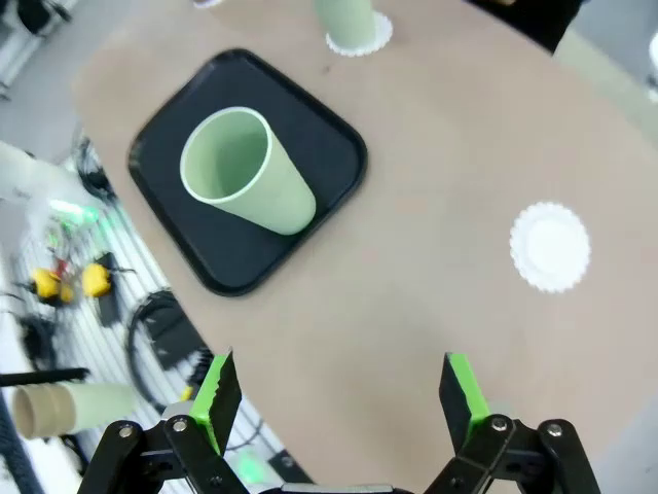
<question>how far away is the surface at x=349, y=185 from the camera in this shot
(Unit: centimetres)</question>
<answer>42.6 cm.</answer>
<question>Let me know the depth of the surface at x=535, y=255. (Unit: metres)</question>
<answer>0.365 m.</answer>
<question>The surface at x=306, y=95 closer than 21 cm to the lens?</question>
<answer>No.</answer>
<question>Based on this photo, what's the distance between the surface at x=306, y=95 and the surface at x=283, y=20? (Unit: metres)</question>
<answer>0.187 m.</answer>
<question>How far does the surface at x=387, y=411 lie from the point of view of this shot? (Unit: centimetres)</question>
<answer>37.7 cm.</answer>
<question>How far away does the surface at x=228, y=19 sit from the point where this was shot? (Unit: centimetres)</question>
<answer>54.8 cm.</answer>
